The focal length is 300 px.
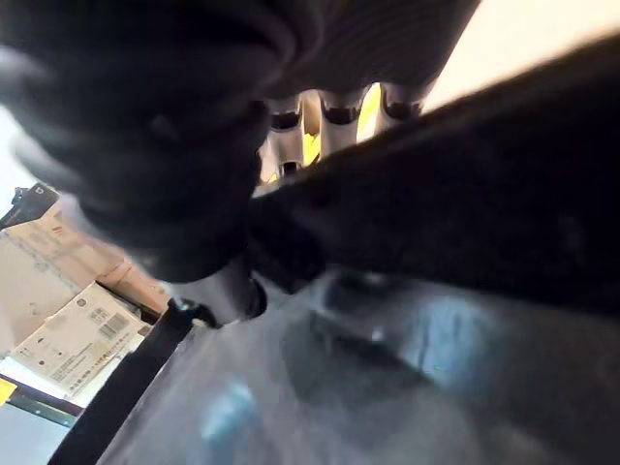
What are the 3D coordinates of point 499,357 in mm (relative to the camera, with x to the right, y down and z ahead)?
(51, 28, 75)

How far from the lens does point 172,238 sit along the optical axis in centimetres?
7.2

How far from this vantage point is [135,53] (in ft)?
0.145

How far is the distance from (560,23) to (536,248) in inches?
8.30

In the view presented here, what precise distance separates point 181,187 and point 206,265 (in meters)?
0.027

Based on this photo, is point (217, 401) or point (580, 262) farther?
point (217, 401)

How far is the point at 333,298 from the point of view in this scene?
11.5 centimetres

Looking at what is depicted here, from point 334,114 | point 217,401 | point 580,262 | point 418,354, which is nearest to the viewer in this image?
point 580,262

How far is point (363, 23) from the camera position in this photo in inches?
2.63

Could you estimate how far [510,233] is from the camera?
6.8 cm

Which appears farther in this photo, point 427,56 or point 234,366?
point 234,366

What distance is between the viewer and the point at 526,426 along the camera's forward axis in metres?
0.066

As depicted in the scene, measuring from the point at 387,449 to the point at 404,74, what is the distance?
101mm

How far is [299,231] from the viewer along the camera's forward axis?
10.6cm

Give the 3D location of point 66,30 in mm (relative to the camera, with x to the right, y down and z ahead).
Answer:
(-31, -29, 41)

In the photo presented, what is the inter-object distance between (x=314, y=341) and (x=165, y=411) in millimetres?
116

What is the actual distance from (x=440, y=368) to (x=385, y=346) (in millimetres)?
17

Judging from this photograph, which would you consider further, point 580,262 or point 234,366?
point 234,366

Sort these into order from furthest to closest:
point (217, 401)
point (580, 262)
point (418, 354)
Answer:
point (217, 401) → point (418, 354) → point (580, 262)

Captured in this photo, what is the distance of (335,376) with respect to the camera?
0.101 metres

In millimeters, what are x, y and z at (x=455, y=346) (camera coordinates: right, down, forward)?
(44, 27, 82)

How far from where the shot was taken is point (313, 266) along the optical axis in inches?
4.81

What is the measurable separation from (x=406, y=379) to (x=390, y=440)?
16mm
